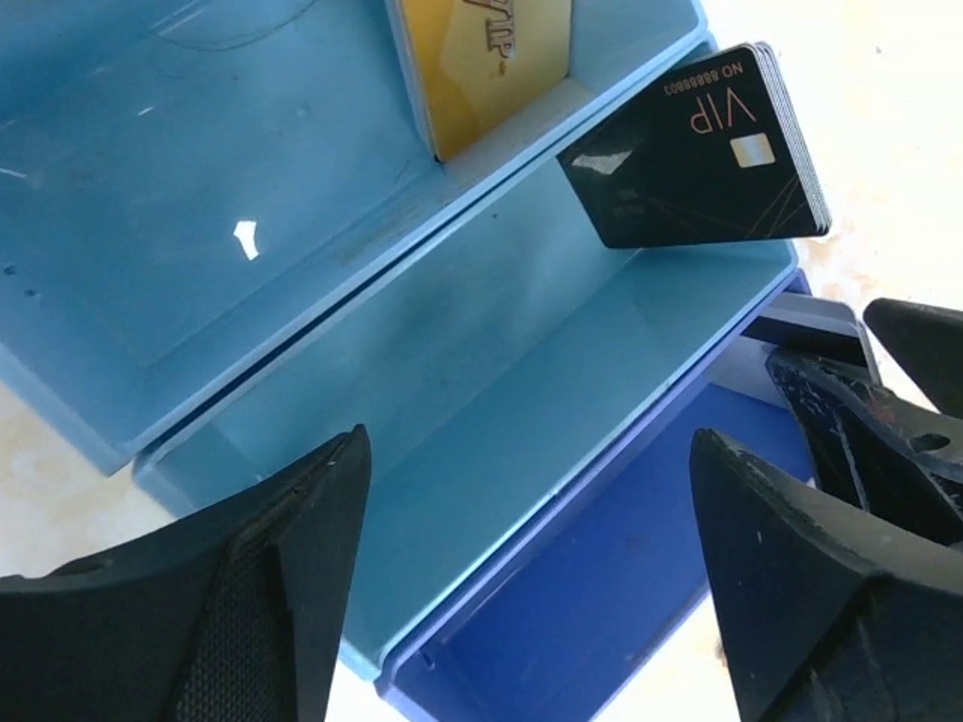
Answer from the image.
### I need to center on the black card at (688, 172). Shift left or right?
Right

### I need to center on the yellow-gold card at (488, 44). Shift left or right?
Left

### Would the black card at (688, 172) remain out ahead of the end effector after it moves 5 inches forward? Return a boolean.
False

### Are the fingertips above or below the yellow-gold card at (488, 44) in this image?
Below

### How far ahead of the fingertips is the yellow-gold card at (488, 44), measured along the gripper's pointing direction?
9.9 centimetres

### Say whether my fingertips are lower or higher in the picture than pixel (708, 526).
Higher

